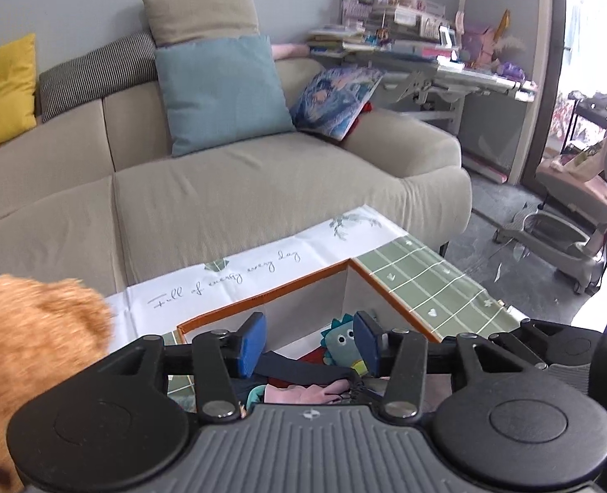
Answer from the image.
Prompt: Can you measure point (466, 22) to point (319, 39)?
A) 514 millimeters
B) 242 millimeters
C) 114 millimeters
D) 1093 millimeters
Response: D)

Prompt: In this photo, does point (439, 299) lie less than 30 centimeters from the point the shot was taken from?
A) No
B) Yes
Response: A)

